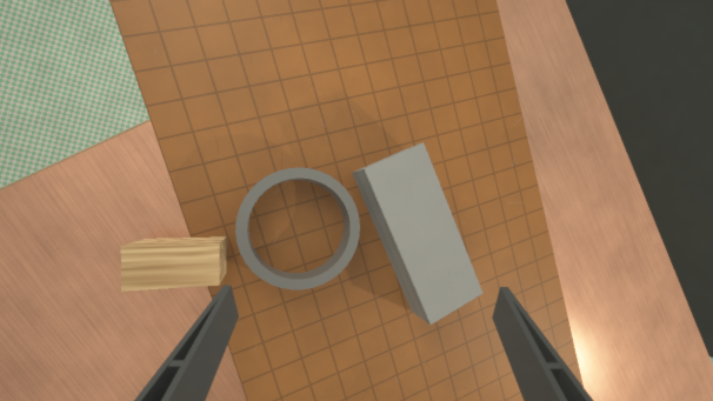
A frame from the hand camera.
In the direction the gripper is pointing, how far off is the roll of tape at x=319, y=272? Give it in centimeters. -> 12.5
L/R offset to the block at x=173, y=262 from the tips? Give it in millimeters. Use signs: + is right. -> -121
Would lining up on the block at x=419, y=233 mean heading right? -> yes
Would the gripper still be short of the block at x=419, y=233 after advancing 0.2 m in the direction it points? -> no
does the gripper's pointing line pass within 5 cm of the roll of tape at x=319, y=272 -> no
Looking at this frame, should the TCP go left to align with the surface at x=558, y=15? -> no
